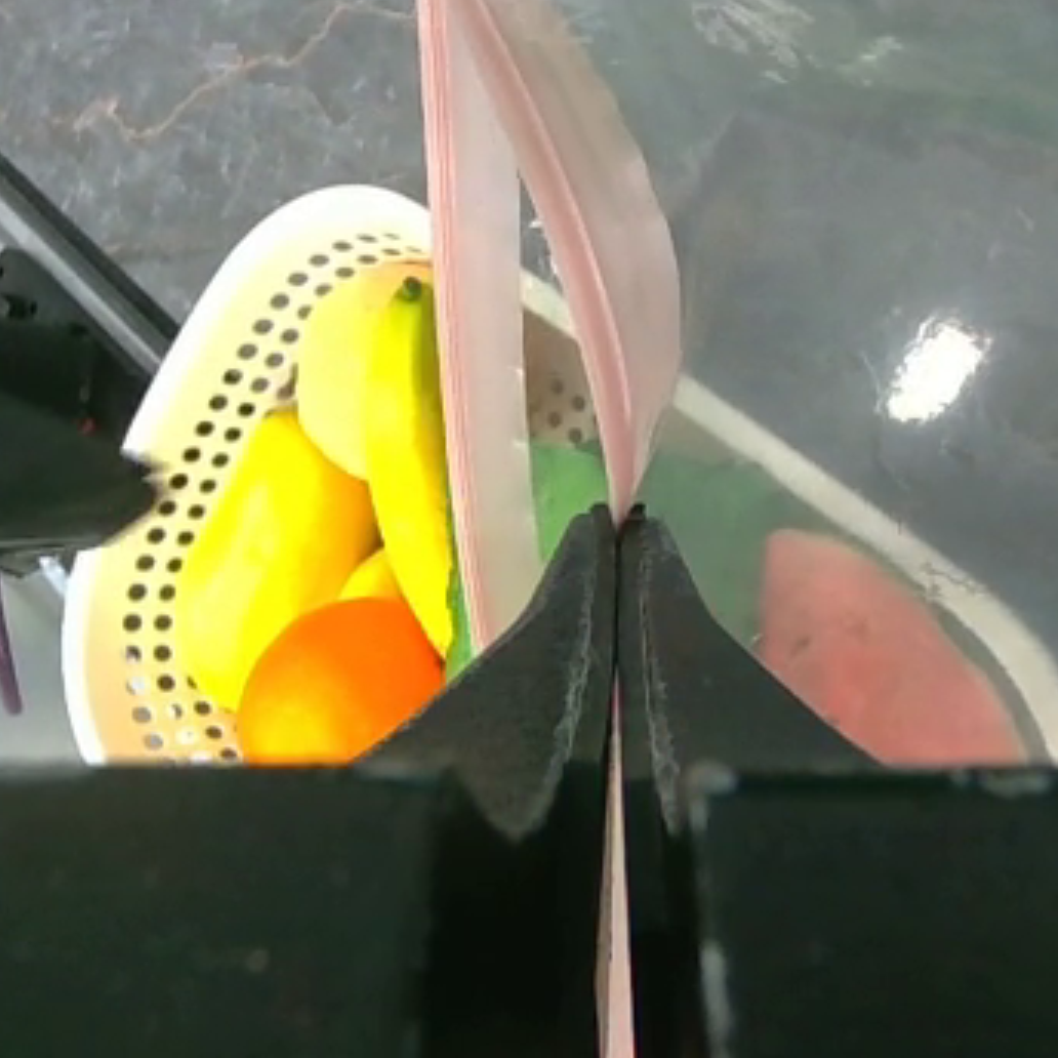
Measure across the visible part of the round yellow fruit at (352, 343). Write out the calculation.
True span ≈ 6.6 cm
Endpoints: (322, 447), (375, 267)
Span in pixels = √((375 - 322)² + (447 - 267)²) = 188 px
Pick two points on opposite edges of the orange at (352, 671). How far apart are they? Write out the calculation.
True span ≈ 6.8 cm
Endpoints: (242, 746), (418, 628)
Span in pixels = √((418 - 242)² + (746 - 628)²) = 212 px
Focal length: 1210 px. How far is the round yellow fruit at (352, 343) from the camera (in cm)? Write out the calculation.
Distance = focal length × true span / span in pixels = 1210 × 6.6 / 188 = 42.5 cm
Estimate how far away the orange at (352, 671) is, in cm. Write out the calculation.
Distance = focal length × true span / span in pixels = 1210 × 6.8 / 212 = 38.8 cm
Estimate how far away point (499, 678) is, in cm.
9.5
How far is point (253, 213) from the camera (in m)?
0.562
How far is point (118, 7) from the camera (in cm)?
64.1
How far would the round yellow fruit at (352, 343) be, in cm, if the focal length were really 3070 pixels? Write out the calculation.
Distance = focal length × true span / span in pixels = 3070 × 6.6 / 188 = 107.8 cm
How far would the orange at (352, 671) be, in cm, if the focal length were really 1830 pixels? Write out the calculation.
Distance = focal length × true span / span in pixels = 1830 × 6.8 / 212 = 58.7 cm
